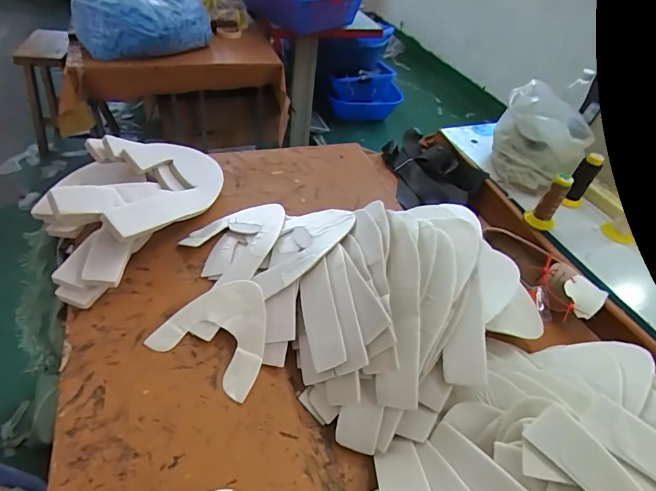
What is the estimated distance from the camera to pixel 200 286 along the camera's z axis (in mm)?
726

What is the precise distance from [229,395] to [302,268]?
22.0cm

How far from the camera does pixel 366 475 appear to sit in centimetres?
54.3

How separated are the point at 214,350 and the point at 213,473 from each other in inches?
7.00

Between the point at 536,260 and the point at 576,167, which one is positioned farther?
the point at 576,167

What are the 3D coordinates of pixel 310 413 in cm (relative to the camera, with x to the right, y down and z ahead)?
(-2.6, 24.6, 59.6)

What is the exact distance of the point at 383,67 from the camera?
7.083ft

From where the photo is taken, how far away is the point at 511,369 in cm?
59.7

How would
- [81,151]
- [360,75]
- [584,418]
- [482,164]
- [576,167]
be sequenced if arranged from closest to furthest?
[584,418], [576,167], [482,164], [81,151], [360,75]

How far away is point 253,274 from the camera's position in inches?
28.38

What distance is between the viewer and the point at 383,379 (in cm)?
55.5

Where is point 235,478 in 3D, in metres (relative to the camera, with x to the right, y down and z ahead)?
(-0.119, 0.302, 0.527)

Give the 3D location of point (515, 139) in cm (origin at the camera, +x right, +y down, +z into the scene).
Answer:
(42.9, -24.1, 92.8)

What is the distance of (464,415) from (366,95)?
1901mm

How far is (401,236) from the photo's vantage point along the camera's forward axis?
2.100 ft

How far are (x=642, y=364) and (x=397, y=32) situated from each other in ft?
8.320

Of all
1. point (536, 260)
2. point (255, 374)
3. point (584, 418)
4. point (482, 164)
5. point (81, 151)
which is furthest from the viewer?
point (81, 151)

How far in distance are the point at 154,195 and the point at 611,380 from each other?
0.781m

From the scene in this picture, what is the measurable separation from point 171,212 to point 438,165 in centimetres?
65.2

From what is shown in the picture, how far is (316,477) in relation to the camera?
537mm

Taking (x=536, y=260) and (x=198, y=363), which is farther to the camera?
(x=536, y=260)

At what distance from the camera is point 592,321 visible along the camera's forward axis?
72.6 cm
